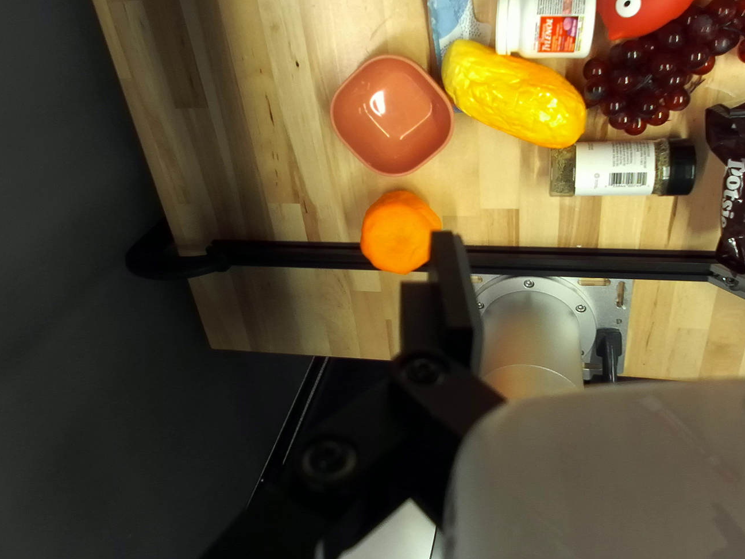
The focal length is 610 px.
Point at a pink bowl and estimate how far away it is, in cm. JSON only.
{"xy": [392, 115], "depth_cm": 52.0}
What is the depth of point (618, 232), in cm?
54.5
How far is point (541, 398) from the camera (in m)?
0.077
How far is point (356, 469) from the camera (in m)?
0.091
